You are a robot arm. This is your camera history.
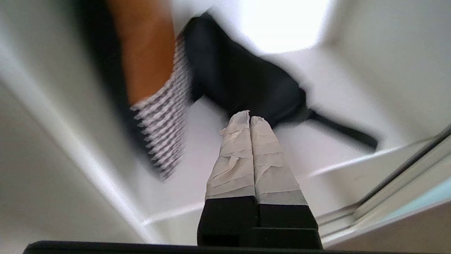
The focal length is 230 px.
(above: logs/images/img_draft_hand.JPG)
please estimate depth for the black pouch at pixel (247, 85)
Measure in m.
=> 0.494
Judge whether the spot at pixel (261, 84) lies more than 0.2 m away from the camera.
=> yes
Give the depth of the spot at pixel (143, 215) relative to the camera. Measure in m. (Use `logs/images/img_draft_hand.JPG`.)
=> 0.459
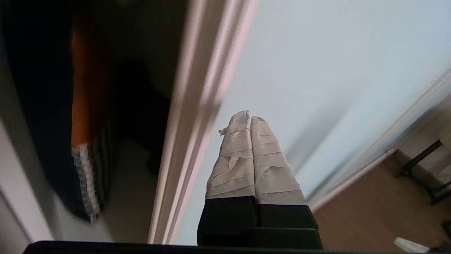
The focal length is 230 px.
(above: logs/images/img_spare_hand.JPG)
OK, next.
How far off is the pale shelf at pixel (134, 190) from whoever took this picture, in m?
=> 0.583
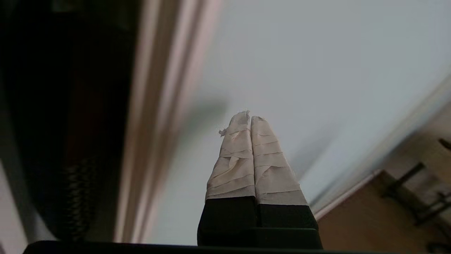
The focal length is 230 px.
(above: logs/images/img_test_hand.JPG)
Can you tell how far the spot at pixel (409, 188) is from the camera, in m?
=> 2.052
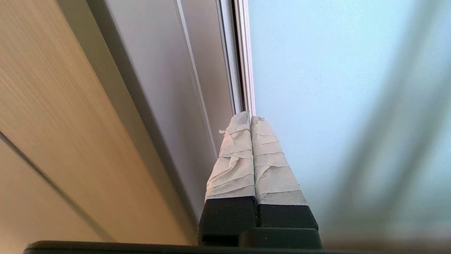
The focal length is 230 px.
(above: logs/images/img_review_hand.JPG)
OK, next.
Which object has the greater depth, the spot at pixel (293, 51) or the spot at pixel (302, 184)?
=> spot at pixel (302, 184)
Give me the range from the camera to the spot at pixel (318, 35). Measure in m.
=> 0.367
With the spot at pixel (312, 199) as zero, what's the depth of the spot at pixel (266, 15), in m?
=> -0.317
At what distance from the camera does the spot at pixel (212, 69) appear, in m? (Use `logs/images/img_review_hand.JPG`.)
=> 0.380
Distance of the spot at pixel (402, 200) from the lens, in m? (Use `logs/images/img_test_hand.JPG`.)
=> 2.005
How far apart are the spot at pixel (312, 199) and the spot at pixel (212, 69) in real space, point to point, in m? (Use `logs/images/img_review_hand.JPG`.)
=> 0.497
